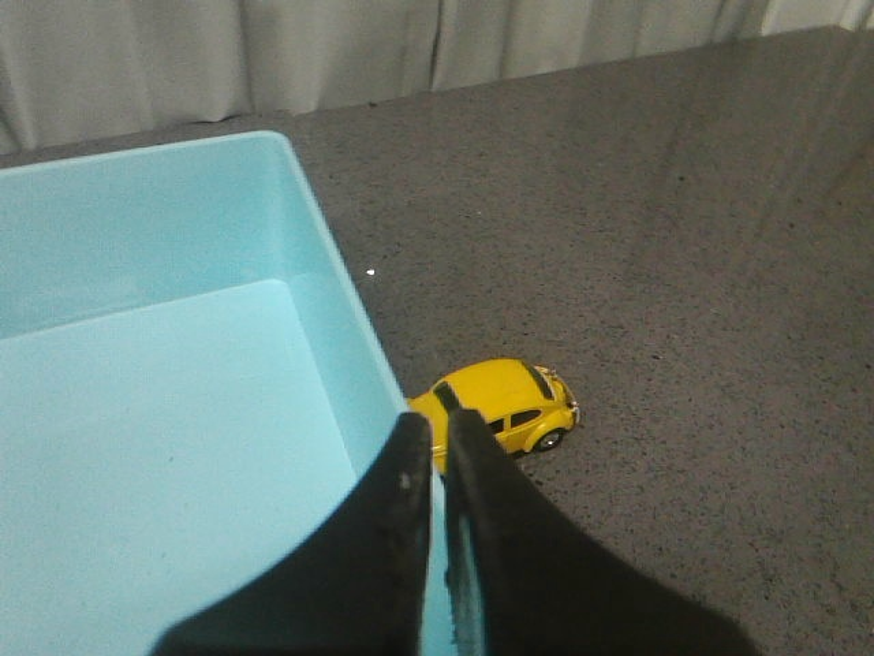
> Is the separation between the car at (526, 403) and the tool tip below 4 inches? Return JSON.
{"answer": false}
